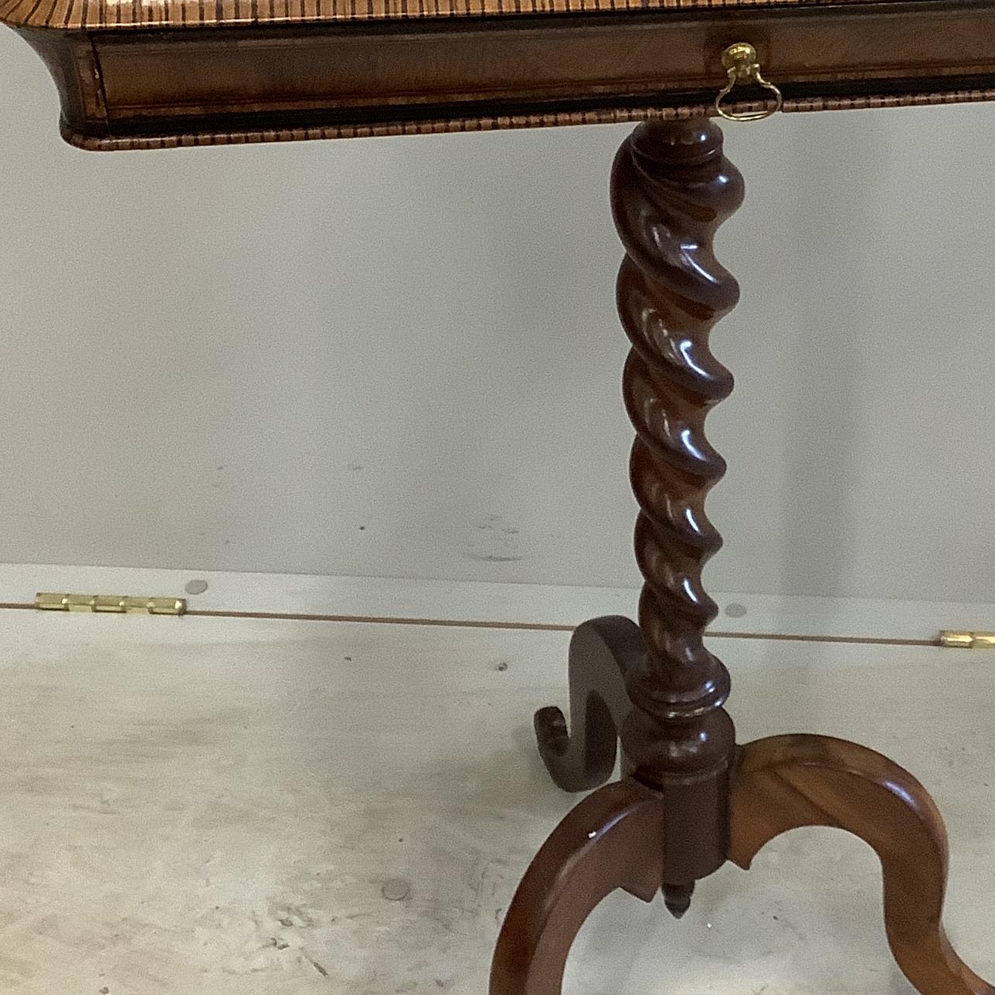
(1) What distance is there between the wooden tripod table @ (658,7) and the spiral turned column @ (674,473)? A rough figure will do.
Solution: 33 centimetres
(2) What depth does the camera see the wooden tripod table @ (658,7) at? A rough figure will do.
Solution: 103 centimetres
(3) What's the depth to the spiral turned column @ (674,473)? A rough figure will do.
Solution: 131 centimetres
